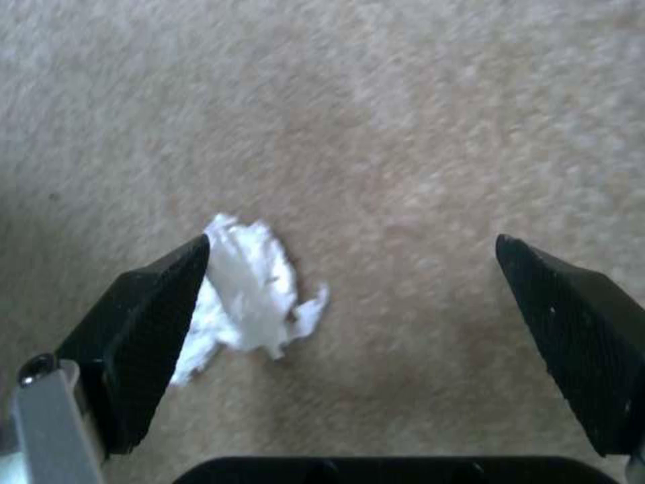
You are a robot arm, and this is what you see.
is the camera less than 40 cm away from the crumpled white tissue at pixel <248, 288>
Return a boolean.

true

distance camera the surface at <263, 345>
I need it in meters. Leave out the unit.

0.152

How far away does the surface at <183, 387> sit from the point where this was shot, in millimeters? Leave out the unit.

157

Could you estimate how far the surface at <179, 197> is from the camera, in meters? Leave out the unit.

0.174

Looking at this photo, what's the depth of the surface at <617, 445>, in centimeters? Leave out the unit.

7.0

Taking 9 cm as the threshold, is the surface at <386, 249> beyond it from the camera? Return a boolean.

true

